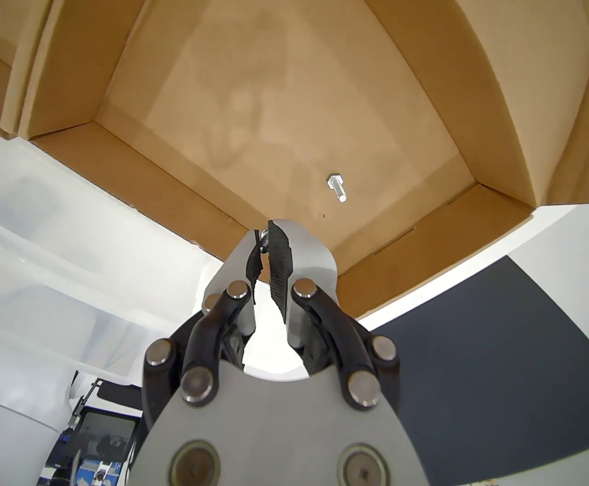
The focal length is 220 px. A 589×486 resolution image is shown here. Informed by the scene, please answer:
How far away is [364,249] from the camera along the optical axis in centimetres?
26.0

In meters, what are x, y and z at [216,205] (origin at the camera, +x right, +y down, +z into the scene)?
(-0.066, -0.033, 0.228)

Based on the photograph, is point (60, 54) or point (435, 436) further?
point (435, 436)

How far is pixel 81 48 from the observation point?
0.123m

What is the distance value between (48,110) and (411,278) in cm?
31.3

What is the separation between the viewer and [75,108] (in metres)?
0.153

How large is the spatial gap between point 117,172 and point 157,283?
18.5cm

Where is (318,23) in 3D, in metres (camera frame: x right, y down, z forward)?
(0.027, -0.149, 0.144)

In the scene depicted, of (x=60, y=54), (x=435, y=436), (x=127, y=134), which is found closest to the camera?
(x=60, y=54)

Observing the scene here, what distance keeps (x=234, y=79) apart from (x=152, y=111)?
0.073m

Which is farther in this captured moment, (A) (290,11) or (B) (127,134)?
(B) (127,134)

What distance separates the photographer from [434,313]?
0.801 m

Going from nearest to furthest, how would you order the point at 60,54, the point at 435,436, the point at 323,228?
1. the point at 60,54
2. the point at 323,228
3. the point at 435,436

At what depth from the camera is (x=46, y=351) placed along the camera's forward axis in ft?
0.798

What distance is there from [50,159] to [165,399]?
0.868 ft

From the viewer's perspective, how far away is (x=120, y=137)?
0.621ft

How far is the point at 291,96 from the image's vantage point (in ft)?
0.563

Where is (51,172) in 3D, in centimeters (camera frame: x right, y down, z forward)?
(-22.6, -6.5, 21.0)

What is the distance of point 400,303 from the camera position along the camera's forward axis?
328mm

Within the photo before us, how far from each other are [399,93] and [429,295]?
28.0cm

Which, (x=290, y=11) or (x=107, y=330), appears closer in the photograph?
(x=290, y=11)

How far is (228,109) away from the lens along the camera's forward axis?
17.8 centimetres

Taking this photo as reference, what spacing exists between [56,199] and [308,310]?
0.295m
